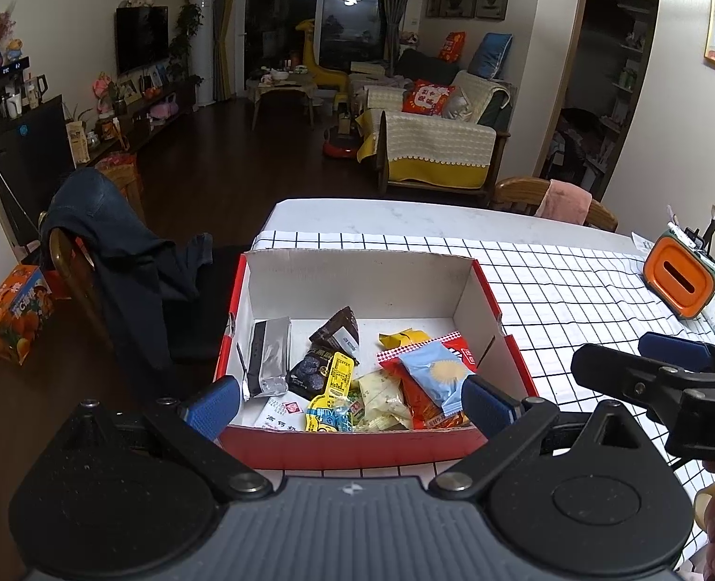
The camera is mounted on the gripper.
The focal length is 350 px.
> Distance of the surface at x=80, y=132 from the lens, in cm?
157.9 centimetres.
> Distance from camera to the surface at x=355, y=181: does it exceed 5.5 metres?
No.
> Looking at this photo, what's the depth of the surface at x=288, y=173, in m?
2.340 metres.
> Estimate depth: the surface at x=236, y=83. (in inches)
152.3 inches.
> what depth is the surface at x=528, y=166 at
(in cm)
215.6 centimetres.
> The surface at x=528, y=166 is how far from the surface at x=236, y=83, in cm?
375.0 centimetres.
